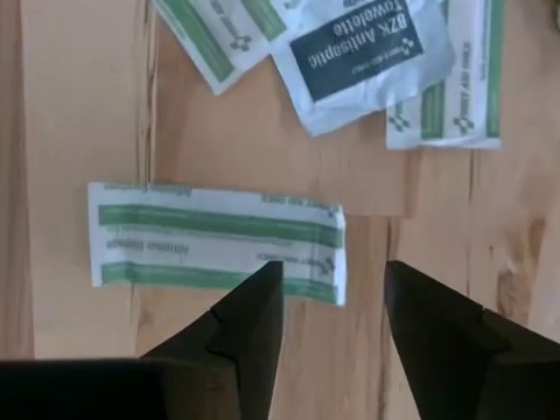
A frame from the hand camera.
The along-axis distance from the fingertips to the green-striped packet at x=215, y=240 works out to 2 centimeters.
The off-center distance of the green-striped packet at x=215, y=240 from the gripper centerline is 4 centimeters to the left.
